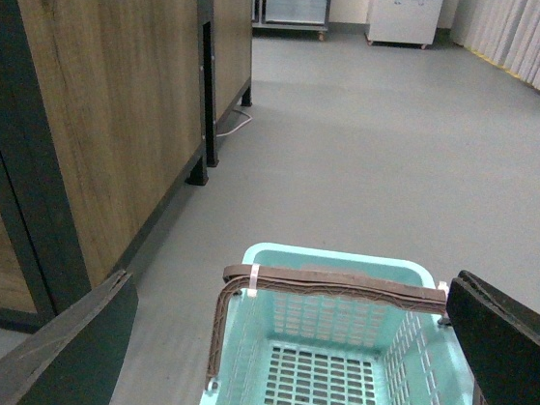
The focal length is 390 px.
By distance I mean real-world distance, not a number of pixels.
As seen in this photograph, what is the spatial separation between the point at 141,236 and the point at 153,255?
0.08 meters

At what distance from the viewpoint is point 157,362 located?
25.26 inches

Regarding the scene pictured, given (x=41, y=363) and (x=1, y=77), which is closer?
(x=41, y=363)

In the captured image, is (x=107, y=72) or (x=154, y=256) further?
(x=154, y=256)

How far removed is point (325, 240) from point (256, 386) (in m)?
0.42

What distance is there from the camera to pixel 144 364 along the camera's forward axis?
636 mm

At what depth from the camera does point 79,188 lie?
55.9 cm

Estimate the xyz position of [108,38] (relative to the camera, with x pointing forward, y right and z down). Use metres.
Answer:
(0.594, -0.254, -0.259)

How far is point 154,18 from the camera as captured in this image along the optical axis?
2.468 feet

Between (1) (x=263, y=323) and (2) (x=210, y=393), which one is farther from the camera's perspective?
(1) (x=263, y=323)

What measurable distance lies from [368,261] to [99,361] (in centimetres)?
56.9

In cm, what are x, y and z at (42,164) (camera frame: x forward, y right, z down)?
(47.7, -28.9, -4.8)

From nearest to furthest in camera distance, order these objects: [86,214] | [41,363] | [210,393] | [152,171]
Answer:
[41,363], [210,393], [86,214], [152,171]

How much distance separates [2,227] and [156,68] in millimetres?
438

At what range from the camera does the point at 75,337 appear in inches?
2.80

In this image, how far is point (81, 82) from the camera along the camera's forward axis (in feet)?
1.75

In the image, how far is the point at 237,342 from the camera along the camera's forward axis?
1.602ft

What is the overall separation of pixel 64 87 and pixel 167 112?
0.38 m

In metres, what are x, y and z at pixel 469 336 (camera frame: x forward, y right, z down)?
(0.093, 0.048, 0.032)

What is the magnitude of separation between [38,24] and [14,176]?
0.19m

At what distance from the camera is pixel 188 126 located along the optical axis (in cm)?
102.8

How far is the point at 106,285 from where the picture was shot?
0.291ft

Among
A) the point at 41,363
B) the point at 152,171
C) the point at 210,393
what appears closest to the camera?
the point at 41,363
